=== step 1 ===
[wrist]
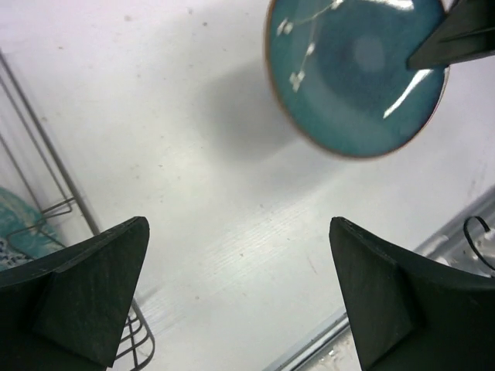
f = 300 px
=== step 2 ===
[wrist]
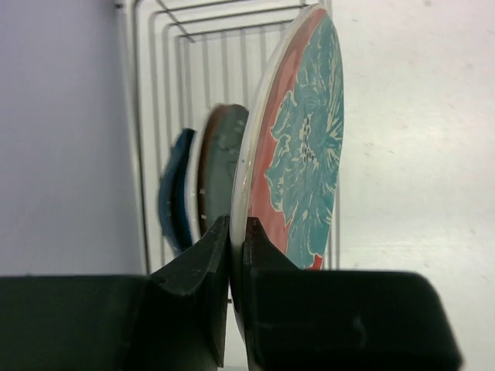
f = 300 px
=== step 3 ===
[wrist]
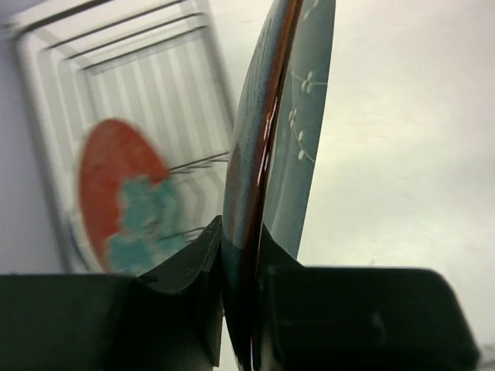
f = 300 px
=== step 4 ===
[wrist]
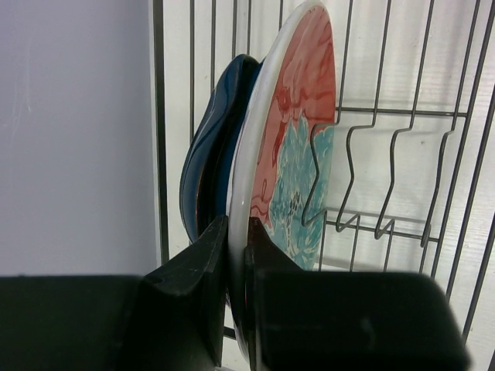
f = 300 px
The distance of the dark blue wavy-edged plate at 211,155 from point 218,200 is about 24 mm.
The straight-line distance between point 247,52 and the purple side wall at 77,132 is 192 mm.
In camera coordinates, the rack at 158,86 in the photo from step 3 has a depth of 458 mm.
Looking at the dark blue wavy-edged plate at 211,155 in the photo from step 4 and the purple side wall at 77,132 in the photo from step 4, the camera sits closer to the dark blue wavy-edged plate.
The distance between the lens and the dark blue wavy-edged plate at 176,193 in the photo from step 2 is 340 mm.
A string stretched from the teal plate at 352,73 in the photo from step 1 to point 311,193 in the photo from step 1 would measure 211 mm.
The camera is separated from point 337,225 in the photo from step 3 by 421 mm.
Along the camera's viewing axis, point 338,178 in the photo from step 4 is 297 mm out.
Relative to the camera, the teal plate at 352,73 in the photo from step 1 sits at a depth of 302 mm.
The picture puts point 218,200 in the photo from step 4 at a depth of 162 mm.
